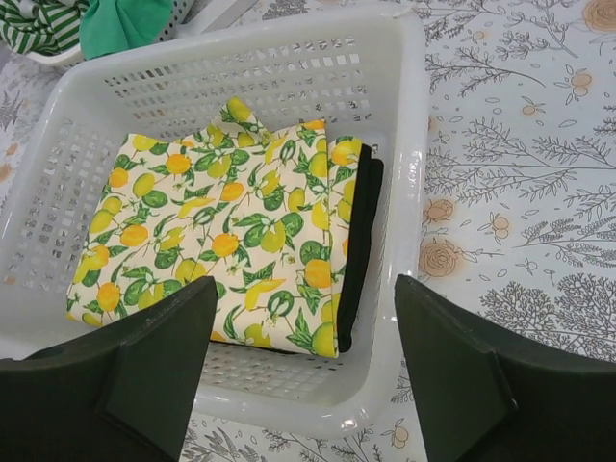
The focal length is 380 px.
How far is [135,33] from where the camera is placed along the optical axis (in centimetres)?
40.6

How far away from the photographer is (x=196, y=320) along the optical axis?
124mm

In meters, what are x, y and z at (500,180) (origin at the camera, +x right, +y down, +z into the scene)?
(0.147, -0.042, 0.287)

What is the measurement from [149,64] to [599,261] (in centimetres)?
37.9

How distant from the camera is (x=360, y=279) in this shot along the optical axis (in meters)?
0.273

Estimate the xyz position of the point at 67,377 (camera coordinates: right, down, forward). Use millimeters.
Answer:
(-38, 23, 59)

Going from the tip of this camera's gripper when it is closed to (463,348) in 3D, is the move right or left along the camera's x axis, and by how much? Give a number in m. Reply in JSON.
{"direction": "right", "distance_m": 0.036}

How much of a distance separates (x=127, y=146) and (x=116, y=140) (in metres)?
0.058

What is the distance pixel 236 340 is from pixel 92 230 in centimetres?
16.9

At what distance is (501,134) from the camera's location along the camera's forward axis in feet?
0.976

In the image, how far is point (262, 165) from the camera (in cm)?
32.7

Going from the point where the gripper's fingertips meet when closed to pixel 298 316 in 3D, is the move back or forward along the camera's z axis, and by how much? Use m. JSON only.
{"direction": "forward", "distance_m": 0.097}

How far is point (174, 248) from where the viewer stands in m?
0.299

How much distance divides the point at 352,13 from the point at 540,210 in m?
0.190

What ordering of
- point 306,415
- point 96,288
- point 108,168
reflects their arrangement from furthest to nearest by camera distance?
point 108,168 → point 96,288 → point 306,415

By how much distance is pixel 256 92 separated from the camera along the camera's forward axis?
0.326 m

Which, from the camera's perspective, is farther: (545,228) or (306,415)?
(545,228)

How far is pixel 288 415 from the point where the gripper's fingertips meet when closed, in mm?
80

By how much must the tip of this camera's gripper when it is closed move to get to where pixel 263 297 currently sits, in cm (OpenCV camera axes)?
(-3.0, 2.4, 11.1)

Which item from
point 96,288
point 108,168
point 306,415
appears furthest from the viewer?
point 108,168

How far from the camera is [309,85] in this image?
0.308 metres

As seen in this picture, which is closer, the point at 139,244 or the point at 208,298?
the point at 208,298

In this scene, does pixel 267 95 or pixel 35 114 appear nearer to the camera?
pixel 267 95

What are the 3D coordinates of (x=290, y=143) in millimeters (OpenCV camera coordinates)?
(-15, -76, 317)

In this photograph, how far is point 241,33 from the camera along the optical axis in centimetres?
28.5

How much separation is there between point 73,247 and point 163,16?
27.0cm

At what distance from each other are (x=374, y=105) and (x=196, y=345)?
252mm
